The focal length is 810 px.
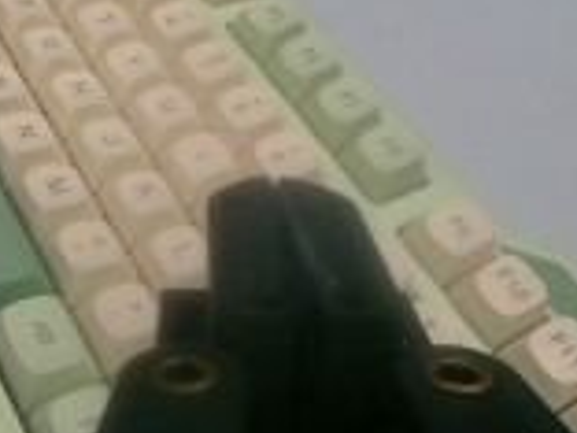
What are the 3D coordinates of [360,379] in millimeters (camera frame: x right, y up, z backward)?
(7, -16, -81)

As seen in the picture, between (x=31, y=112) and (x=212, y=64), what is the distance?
0.052m

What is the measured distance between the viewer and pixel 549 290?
206mm

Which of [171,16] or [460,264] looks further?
[171,16]

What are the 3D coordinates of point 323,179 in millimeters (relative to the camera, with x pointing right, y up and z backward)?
(8, 9, -208)

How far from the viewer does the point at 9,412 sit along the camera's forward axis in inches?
6.13

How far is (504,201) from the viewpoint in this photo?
0.899 feet

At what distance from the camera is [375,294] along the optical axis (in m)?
0.086

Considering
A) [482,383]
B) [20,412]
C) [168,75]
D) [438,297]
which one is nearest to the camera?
[482,383]

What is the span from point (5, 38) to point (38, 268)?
0.082 meters

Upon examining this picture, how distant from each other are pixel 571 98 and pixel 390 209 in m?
0.145

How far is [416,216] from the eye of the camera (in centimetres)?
21.3

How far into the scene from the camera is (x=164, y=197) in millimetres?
193

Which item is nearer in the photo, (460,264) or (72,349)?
(72,349)

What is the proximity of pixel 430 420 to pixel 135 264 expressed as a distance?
0.123 meters

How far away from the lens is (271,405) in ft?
0.267

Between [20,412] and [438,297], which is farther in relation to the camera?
[438,297]

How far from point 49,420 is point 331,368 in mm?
90

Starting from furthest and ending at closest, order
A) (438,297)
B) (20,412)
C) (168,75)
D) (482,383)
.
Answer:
1. (168,75)
2. (438,297)
3. (20,412)
4. (482,383)

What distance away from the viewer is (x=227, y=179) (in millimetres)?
202

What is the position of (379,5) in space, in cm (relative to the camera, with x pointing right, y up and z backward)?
(3.6, 8.5, -33.0)

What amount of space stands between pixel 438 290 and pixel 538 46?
0.590ft

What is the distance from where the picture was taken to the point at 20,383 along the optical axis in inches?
6.20
